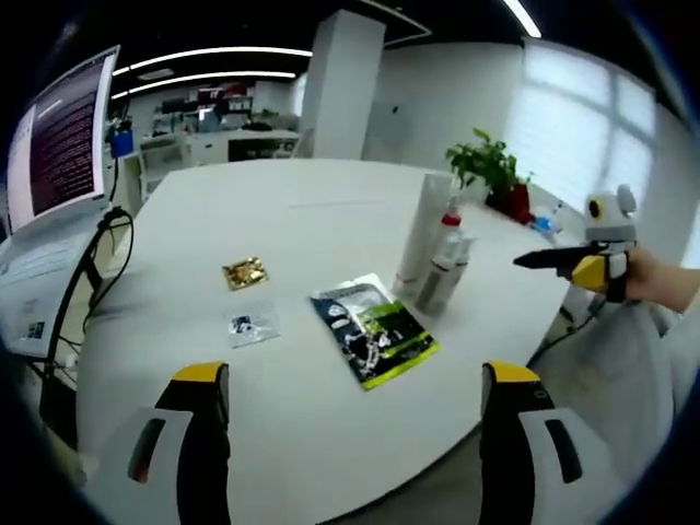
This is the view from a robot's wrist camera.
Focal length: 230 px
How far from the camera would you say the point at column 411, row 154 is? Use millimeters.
It's 2979 millimeters away.
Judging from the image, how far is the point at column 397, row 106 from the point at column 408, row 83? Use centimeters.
Roughly 43 centimeters in a straight line.
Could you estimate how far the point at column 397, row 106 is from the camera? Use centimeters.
Its depth is about 292 centimeters.
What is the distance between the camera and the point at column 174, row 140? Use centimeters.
Somewhere near 120 centimeters.
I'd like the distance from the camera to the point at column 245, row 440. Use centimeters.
I'd estimate 15 centimeters.
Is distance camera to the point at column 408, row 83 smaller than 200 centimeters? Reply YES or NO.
NO
